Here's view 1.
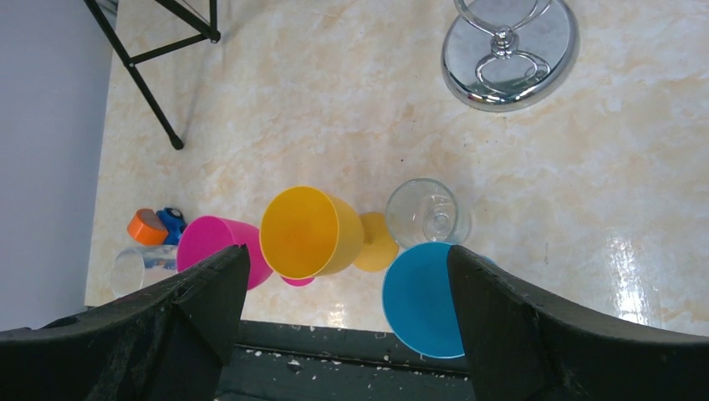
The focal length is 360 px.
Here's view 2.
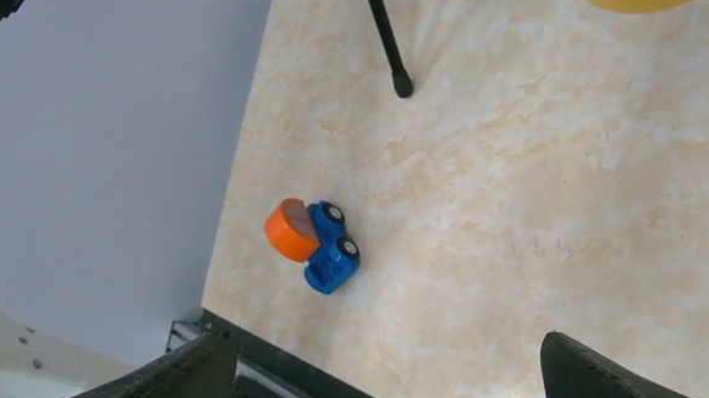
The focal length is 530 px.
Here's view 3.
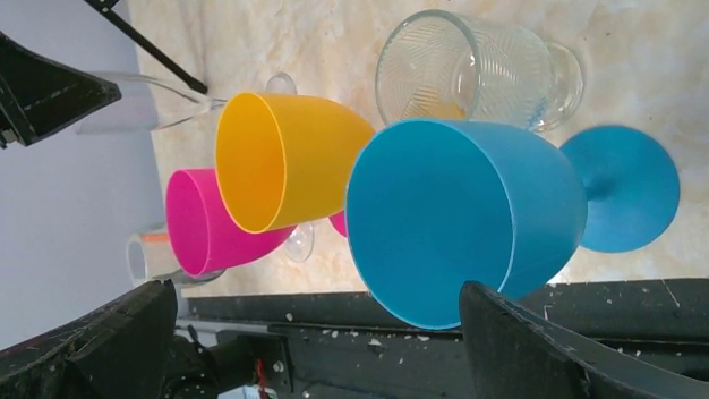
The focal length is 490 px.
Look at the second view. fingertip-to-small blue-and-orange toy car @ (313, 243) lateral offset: left: 8.0 cm
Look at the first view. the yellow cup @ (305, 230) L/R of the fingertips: left
